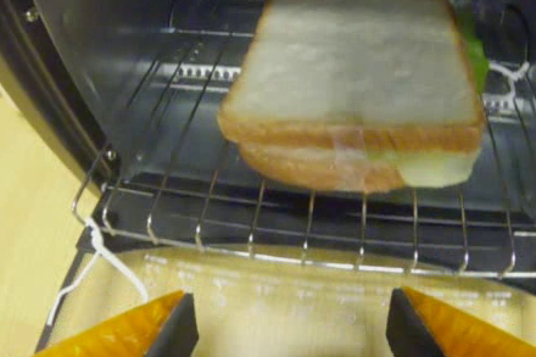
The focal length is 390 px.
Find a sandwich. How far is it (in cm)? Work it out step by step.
Position in the image: (355, 85)
Endpoints: (230, 87), (481, 94)
Size in pixels = √((481 − 230)² + (94 − 87)²) = 251 px
True size ≈ 9.7 cm
Distance = focal length × true size / size in pixels = 390 × 9.7 / 251 = 15.1 cm
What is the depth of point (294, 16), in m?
0.177
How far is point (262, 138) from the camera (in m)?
0.140
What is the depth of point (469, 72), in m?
0.145
